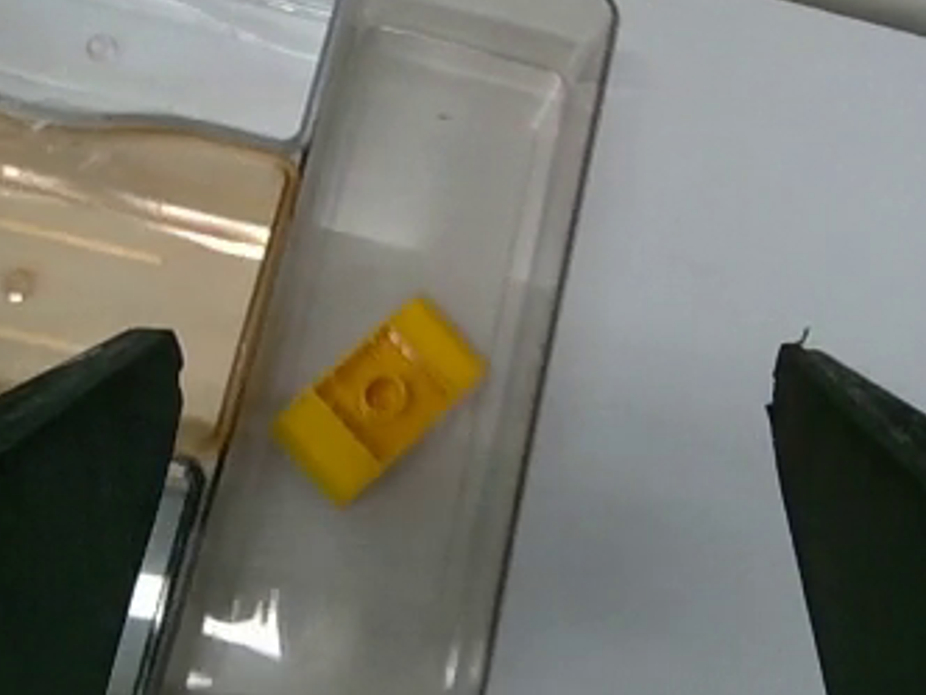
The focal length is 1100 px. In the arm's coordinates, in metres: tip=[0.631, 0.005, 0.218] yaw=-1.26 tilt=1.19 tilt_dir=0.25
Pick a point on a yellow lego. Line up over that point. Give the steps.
Yellow lego: at (375, 406)
Spot straight below the gripper: (387, 487)
Offset right in the picture ~ -0.006 m
Offset up in the picture ~ 0.022 m
Picture right, in the arm's axes = (cos(yaw), sin(yaw)) = (cos(-1.26), sin(-1.26)) = (0.306, -0.952)
Picture up, in the arm's axes = (-sin(yaw), cos(yaw)) = (0.952, 0.306)
Move = offset right * picture right + offset up * picture up = -0.006 * (0.306, -0.952) + 0.022 * (0.952, 0.306) = (0.019, 0.012) m
New position = tip + move = (0.631, 0.005) + (0.019, 0.012) = (0.650, 0.017) m
Distance to move = sqrt(0.019**2 + 0.012**2) = 0.022 m
Lined up already (within 0.02 m)? 0.022 >= 0.02, so no
